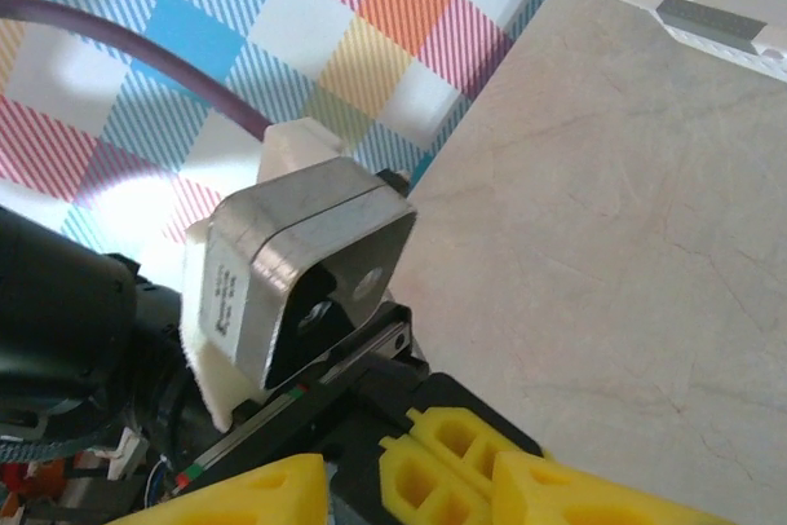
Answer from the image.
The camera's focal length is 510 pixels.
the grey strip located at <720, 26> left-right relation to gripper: Right.
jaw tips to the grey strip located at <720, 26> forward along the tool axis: 253 mm.
